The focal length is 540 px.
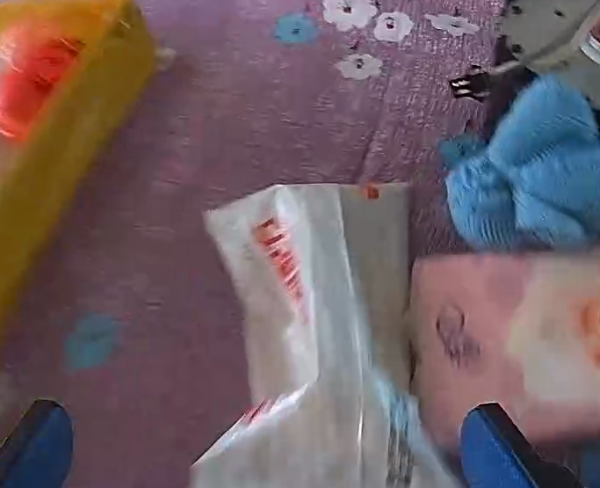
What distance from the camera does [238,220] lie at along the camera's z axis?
0.19m

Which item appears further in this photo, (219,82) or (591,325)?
(219,82)

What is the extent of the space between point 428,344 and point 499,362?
2.1cm

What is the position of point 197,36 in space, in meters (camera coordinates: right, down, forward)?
(-0.055, -0.113, 0.274)

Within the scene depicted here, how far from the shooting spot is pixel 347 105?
228mm

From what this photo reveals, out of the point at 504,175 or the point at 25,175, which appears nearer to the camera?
the point at 504,175

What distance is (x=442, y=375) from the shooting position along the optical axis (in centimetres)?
14.3

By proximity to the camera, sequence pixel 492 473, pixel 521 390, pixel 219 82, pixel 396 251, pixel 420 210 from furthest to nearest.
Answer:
pixel 219 82, pixel 420 210, pixel 396 251, pixel 521 390, pixel 492 473

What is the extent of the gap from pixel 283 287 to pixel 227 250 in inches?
1.14

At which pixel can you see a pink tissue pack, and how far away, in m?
(546,337), 0.139 m

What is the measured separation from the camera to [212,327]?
18.7 centimetres

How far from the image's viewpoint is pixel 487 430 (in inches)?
3.78

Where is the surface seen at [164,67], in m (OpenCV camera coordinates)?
(-0.070, -0.093, 0.266)

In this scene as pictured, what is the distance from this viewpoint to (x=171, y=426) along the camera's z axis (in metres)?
0.17

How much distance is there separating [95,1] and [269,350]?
198mm

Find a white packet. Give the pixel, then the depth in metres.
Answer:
(327,344), 0.148 metres

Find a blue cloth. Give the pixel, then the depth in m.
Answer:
[546,169], 0.141 m

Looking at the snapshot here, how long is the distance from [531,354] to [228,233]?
0.11 meters

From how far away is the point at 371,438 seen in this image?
13.8 centimetres

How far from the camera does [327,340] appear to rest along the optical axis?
5.83 inches
